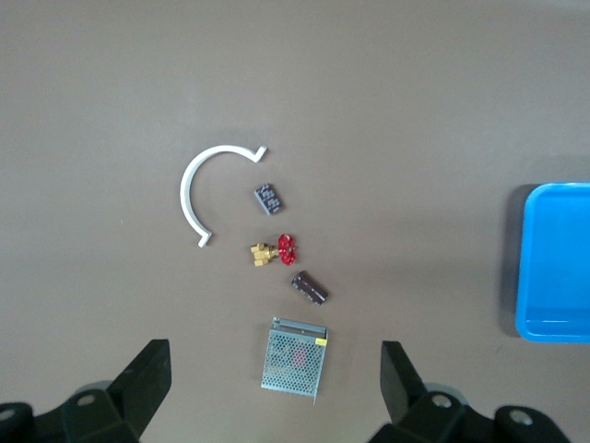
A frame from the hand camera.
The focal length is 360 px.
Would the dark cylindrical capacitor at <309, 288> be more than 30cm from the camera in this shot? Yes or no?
Yes.
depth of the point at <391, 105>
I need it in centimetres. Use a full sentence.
The point at <391, 105> lies at roughly 58.1cm from the camera.
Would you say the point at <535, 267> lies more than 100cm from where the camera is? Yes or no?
No.
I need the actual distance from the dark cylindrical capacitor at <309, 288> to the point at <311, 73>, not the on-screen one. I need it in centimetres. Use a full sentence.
Measured point to point, the dark cylindrical capacitor at <309, 288> and the point at <311, 73> are 35.6cm apart.
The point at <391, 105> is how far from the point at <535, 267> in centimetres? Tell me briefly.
Straight-line distance, the point at <535, 267> to the point at <391, 105>: 36.5cm.
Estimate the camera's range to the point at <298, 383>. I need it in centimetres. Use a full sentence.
In camera coordinates, the point at <298, 383> has a depth of 62.3cm.
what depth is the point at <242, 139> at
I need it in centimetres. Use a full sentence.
Measured from the camera, the point at <242, 139> is 60.3cm away.
